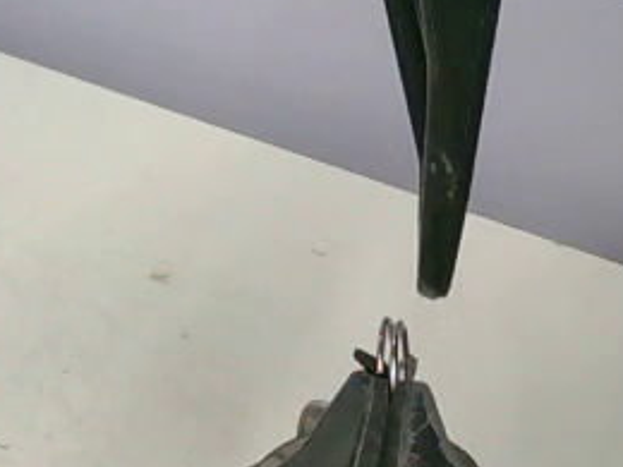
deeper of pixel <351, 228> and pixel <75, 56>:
Pixel <75, 56>.
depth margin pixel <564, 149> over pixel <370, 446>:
21.8 inches.
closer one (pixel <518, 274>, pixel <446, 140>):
Pixel <446, 140>.
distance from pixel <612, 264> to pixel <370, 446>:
21.9 inches.
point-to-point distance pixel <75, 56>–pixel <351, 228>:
12.0 inches.
